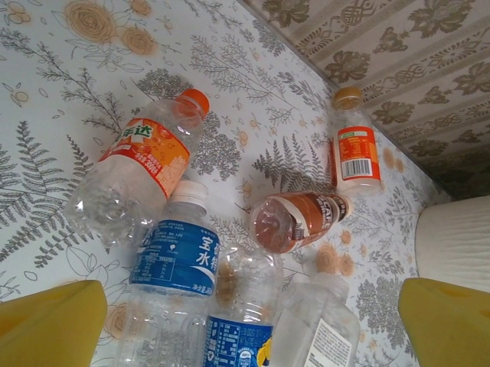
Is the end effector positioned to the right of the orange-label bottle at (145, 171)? yep
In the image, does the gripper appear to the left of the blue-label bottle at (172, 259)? nope
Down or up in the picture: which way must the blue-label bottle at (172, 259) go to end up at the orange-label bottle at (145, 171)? up
